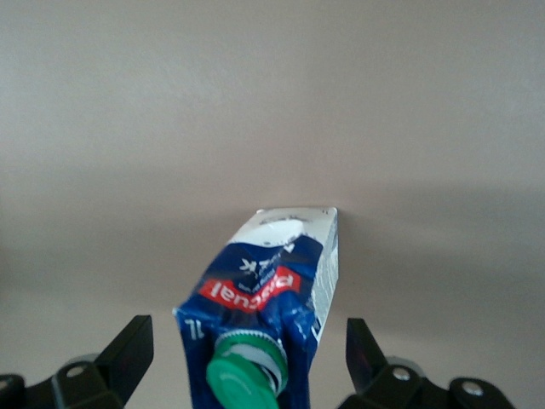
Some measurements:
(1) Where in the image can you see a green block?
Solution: Not in the image
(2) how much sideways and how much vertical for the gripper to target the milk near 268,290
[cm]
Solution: 0.8 right, then 2.2 up
